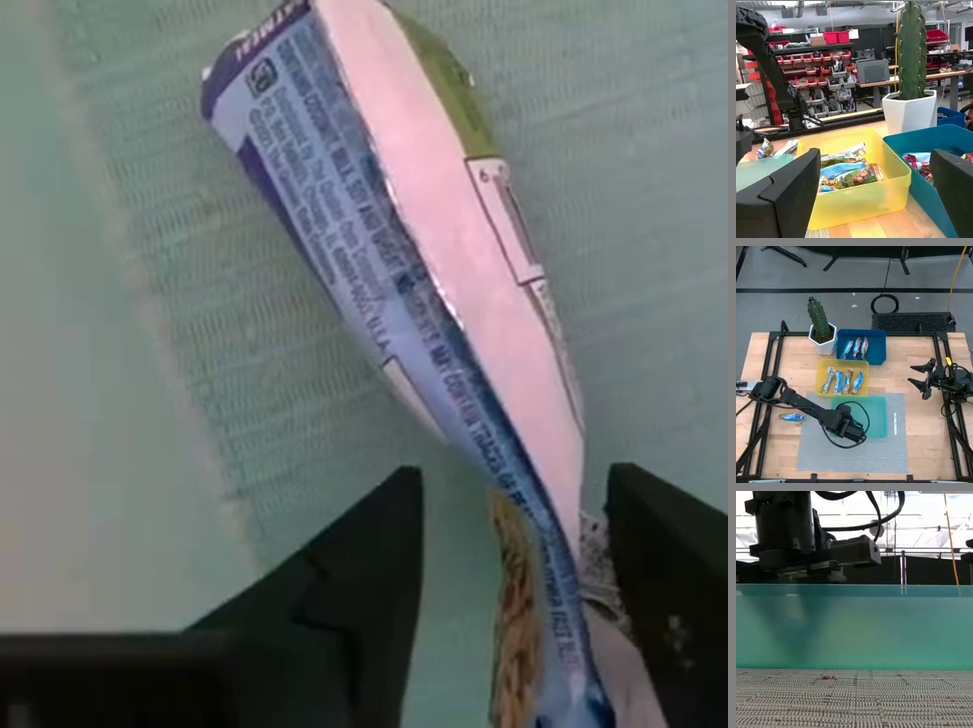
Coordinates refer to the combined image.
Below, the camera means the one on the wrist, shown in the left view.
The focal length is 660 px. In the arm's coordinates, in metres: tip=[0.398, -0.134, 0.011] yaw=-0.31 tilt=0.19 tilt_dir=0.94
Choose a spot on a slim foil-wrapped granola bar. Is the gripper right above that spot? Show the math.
Slim foil-wrapped granola bar: at (403, 264)
Where the gripper would land: (511, 484)
Error right in the picture ≈ -0.017 m
Error up in the picture ≈ 0.037 m
Picture right, in the arm's axes = (cos(yaw), sin(yaw)) = (cos(-0.31), sin(-0.31)) = (0.952, -0.305)
Picture up, in the arm's axes = (-sin(yaw), cos(yaw)) = (0.305, 0.952)
Move = error right × picture right + error up × picture up = -0.017 × (0.952, -0.305) + 0.037 × (0.305, 0.952) = (-0.005, 0.040) m
New position = tip + move = (0.398, -0.134) + (-0.005, 0.040) = (0.393, -0.094) m
Length of the move = √((-0.005)² + 0.040²) = 0.040 m
Lined up (within 0.02 m)? 0.040 ≥ 0.02, so no
